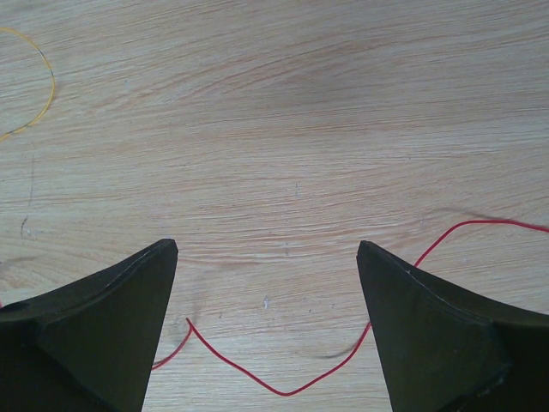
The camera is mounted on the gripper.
Based on this photo, what's the distance between the spot at pixel 17,75 and the spot at pixel 449,251? (Unit: m) No need to be exact. 0.33 meters.
dist the spot at pixel 386,140 to the spot at pixel 443,348? (Unit: m) No need to be exact. 0.17 meters.
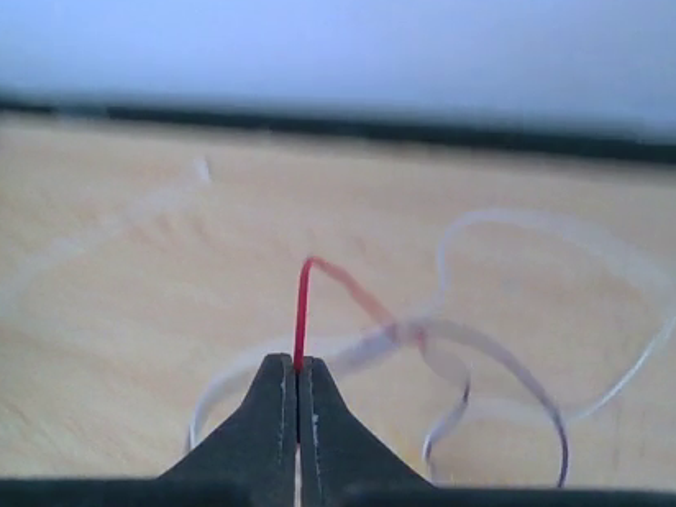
Based on this photo, what's the distance between the spot at pixel 371,166 and the spot at pixel 373,178? (Unit: m) No need to be exact. 0.01 meters.
dist the spot at pixel 529,27 to the spot at pixel 473,289? (Unit: m) No need to be exact. 0.15 meters.
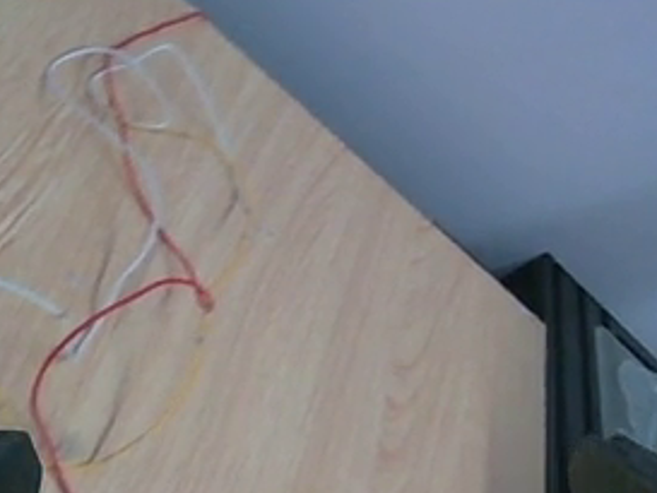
Based on this photo, what's the distance between the spot at pixel 244,470 and the spot at pixel 140,176? (Unit: m) No need to be exact. 0.15 meters.
dist the spot at pixel 359,491 to the spot at pixel 400,104? (Unit: m) No need to be exact. 0.31 meters.
